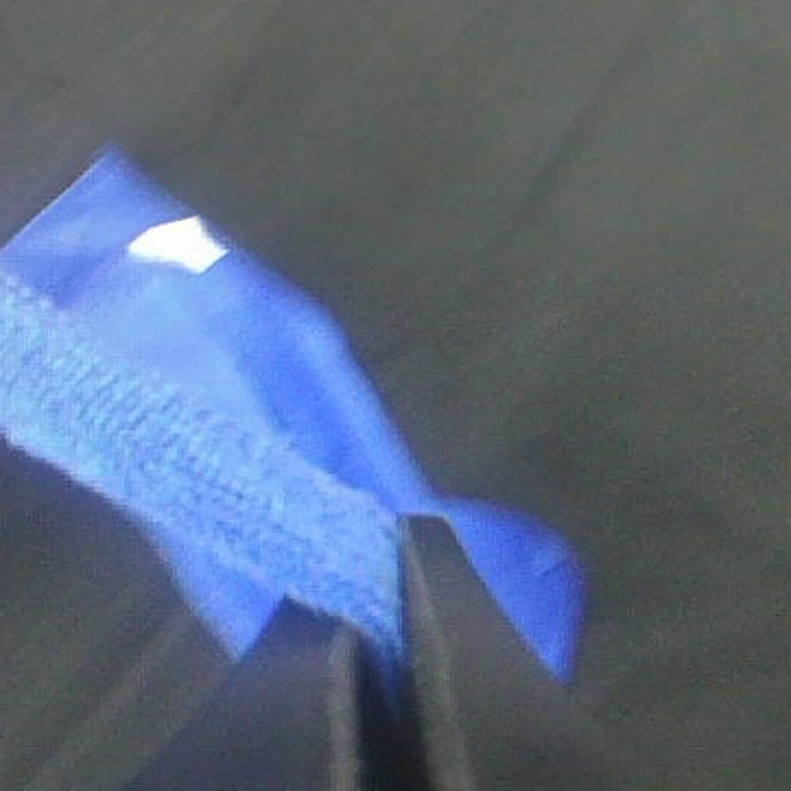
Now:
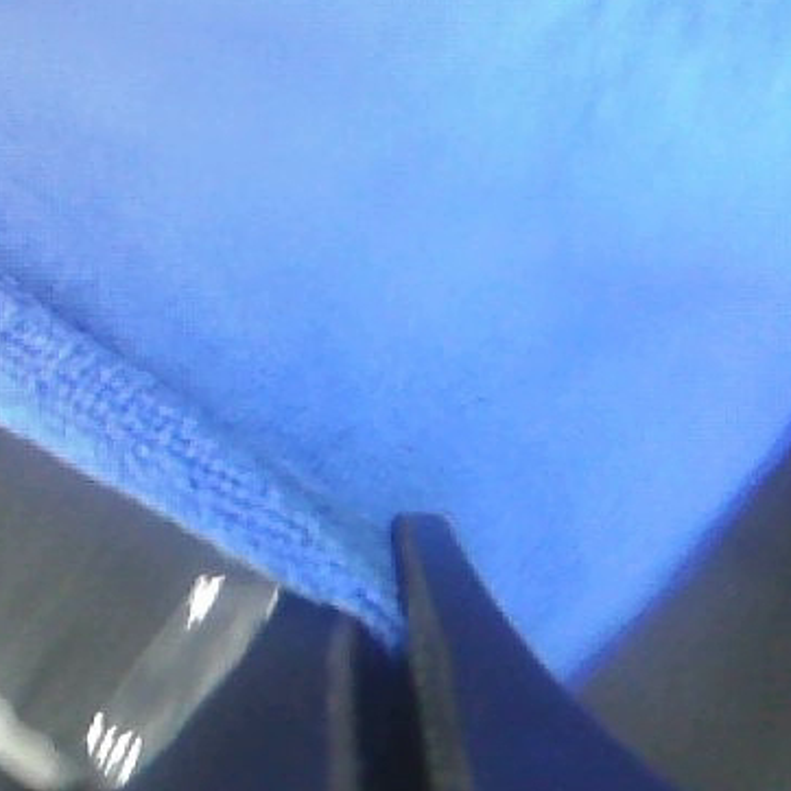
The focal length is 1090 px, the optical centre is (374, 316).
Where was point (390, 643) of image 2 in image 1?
on the gripper
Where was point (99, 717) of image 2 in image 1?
out of view
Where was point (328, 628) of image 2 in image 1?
on the gripper
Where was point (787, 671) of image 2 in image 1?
out of view
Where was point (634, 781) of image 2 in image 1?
on the gripper
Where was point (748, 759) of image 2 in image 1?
out of view
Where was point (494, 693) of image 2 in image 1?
on the gripper
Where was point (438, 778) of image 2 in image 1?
on the gripper
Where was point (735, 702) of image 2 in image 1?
out of view
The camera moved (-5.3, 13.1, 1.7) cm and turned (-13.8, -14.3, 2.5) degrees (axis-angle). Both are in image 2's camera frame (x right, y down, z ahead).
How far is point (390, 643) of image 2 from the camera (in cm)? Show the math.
Same point in image 1: it moves with the camera, so can't triangulate
Depth ≈ 10.1 cm
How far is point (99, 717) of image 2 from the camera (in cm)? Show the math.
Same point in image 1: out of view, so can't triangulate
Depth ≈ 45.1 cm
